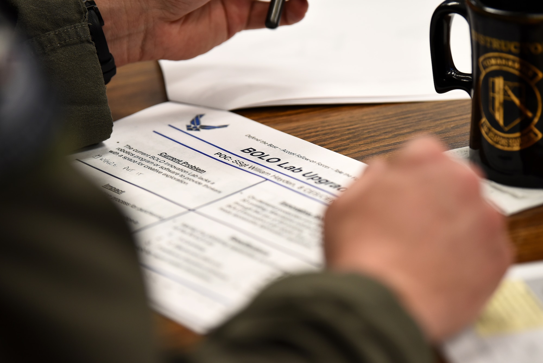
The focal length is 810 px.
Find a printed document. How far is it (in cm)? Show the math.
Pixel: (215, 204)
Edge pixels: (73, 161), (319, 232)
Size in the image = √((319 - 73)² + (232 - 161)²) = 256 px
Real size ≈ 14.5 cm
Distance from the camera = focal length · real size / size in the image = 810 · 14.5 / 256 = 45.9 cm
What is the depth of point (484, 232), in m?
0.363
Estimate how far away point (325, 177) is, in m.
0.479
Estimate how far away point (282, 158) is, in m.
0.508
